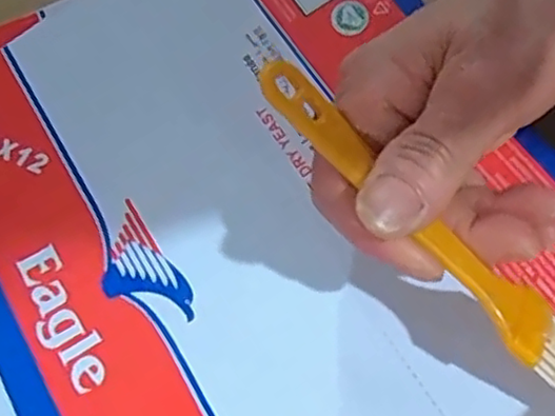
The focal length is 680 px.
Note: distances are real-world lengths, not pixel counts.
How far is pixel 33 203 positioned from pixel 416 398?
156 mm

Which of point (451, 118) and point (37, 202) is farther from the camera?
point (37, 202)

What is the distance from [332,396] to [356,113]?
9.9 cm

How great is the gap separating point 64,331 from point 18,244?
38 mm

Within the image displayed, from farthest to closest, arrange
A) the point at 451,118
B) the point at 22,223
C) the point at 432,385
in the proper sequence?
the point at 22,223 → the point at 432,385 → the point at 451,118

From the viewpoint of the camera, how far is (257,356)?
0.244m

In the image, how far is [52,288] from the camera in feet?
0.831

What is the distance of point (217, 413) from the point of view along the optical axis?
9.48 inches

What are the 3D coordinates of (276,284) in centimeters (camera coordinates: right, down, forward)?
(0.0, 2.7, 25.1)

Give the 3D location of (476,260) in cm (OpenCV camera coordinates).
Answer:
(5.9, 1.5, 20.4)

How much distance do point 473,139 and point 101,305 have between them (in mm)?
143

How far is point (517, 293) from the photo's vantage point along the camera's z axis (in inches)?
8.11

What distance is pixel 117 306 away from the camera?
0.251 meters

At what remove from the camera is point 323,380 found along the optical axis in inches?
9.45

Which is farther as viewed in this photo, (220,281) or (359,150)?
(220,281)

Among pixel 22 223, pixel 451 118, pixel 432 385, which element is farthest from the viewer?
pixel 22 223

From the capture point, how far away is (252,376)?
243 mm

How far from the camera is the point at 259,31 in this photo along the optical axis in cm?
27.4

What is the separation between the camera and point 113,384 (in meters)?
0.242

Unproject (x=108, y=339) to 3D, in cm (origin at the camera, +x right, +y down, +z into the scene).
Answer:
(-5.8, 4.4, 24.7)

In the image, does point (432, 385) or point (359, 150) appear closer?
point (359, 150)

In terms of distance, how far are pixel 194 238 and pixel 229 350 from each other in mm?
42

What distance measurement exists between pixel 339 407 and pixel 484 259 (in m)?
0.072
